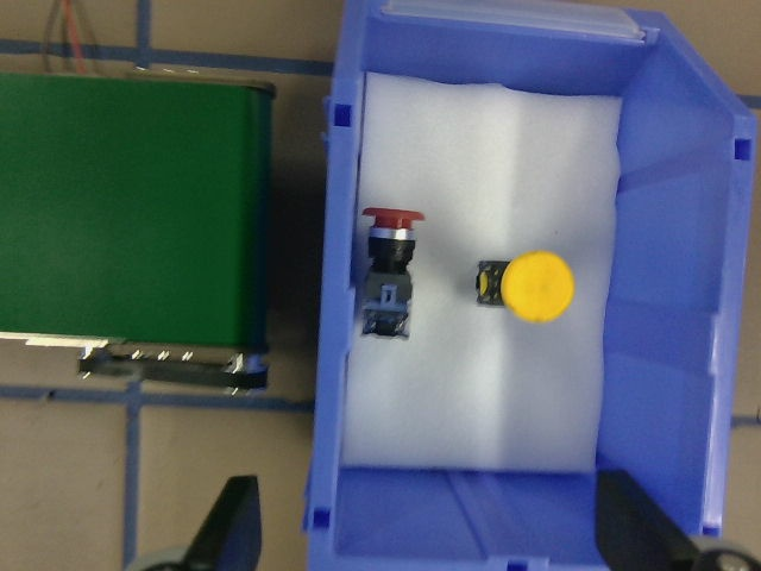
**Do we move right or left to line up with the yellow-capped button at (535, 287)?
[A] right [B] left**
[A] right

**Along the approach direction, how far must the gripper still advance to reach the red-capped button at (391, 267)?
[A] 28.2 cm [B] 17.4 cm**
[B] 17.4 cm

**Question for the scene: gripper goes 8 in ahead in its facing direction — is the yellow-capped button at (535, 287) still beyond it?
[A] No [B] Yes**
[A] No

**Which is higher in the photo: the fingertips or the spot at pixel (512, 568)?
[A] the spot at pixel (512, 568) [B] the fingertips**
[B] the fingertips

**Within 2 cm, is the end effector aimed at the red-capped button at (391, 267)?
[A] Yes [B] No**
[B] No

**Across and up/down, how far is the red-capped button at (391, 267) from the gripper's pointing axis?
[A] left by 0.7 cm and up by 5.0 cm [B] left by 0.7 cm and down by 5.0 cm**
[A] left by 0.7 cm and up by 5.0 cm

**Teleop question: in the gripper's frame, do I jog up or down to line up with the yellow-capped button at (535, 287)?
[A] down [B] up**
[B] up

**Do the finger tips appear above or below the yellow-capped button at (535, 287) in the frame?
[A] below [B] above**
[A] below

